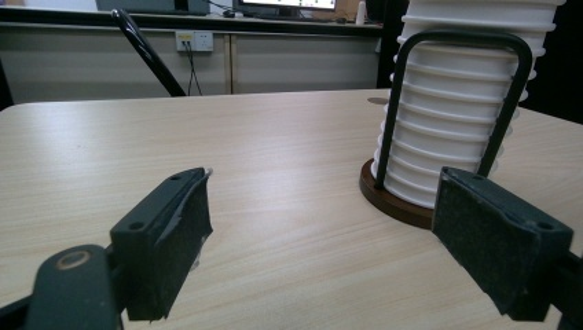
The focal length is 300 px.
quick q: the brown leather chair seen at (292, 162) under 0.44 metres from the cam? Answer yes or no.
The camera can't see the brown leather chair from here.

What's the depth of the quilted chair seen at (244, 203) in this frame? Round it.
This photo doesn't show any quilted chair.

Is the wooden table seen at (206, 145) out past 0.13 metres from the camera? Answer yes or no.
Yes.

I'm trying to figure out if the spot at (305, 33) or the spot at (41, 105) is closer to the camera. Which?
Closer: the spot at (41, 105)

